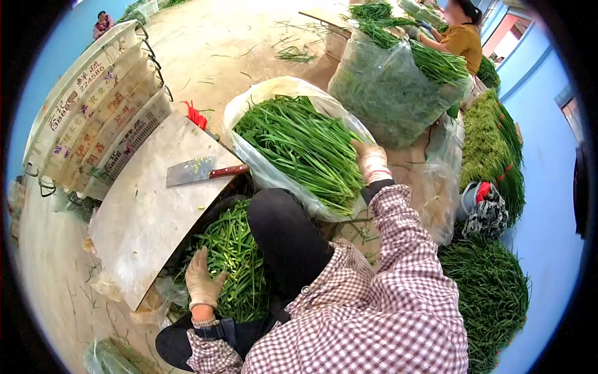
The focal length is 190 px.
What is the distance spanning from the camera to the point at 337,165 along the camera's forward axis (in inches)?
24.01

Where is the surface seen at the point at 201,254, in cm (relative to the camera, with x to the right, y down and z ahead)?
(-24.0, 15.5, 41.5)

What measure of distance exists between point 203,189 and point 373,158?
492 mm

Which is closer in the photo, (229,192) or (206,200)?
(206,200)

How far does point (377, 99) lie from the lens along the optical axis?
30.95 inches

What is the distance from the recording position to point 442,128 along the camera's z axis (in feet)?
3.990

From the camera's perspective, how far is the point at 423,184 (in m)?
0.962

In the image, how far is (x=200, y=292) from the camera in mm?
349

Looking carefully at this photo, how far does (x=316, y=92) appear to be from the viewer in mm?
668

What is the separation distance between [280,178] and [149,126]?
685 millimetres

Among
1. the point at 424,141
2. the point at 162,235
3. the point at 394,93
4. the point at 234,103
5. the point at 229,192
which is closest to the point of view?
the point at 162,235

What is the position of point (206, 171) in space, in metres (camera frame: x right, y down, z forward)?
(-0.280, -0.063, 0.536)

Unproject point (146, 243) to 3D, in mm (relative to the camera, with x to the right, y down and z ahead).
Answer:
(-503, 172, 469)

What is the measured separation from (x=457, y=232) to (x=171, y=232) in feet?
4.432

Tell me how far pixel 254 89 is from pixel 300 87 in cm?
18.8

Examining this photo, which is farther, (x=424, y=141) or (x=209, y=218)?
(x=424, y=141)

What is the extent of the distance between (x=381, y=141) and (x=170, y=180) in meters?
1.079

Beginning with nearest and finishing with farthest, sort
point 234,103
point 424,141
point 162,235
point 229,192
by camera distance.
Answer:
1. point 162,235
2. point 234,103
3. point 229,192
4. point 424,141

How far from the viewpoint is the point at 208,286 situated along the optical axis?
0.362 metres

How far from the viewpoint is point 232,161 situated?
1.848ft

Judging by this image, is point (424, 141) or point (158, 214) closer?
point (158, 214)

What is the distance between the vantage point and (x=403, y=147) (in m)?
1.083

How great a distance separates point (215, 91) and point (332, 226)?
42.35 inches
